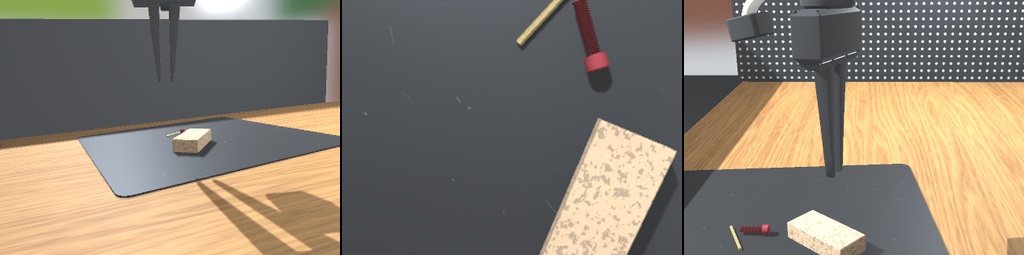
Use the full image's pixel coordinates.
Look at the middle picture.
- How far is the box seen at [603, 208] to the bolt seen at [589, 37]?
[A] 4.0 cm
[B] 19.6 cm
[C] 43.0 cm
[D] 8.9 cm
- D
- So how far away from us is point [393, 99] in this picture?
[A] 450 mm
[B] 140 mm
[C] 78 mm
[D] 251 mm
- D
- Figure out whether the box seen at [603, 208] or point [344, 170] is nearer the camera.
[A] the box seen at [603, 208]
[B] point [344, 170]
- A
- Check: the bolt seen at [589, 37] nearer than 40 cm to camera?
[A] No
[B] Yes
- B
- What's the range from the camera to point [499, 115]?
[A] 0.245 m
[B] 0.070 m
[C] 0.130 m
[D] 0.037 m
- A
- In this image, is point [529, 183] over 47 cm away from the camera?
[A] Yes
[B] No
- B
